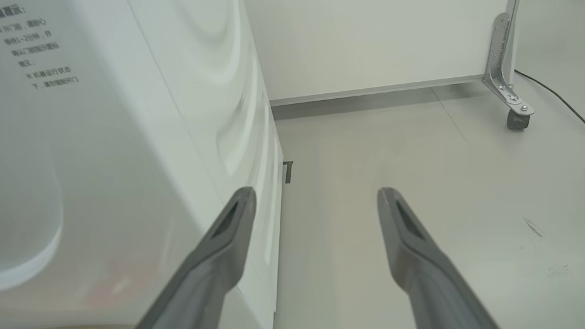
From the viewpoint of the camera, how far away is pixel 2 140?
205 millimetres

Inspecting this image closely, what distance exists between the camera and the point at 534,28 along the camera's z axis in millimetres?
1073

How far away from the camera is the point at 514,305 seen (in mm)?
393

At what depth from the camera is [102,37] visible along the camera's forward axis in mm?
154

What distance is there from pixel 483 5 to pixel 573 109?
31.6cm

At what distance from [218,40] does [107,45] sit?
0.193 metres

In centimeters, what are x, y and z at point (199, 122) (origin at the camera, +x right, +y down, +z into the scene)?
(-7.6, -3.4, 25.8)

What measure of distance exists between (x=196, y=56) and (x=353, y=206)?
0.403m

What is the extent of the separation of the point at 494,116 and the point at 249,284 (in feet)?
2.270

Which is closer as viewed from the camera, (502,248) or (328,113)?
(502,248)

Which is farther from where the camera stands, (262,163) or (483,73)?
(483,73)

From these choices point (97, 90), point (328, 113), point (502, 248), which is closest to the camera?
point (97, 90)

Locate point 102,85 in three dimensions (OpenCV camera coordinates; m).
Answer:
(-0.098, -0.041, 0.164)

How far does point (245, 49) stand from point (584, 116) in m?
0.752

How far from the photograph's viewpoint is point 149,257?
0.260m

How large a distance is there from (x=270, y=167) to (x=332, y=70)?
33.9cm

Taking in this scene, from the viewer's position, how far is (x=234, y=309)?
33.0 cm

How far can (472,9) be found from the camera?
0.654 metres

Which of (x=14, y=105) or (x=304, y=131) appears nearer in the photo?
(x=14, y=105)

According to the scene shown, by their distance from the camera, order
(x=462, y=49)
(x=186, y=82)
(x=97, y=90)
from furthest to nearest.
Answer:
(x=462, y=49) → (x=186, y=82) → (x=97, y=90)

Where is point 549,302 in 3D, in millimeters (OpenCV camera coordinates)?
(340, 182, 388)

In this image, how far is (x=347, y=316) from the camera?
42.3cm

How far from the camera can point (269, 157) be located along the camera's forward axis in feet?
1.776
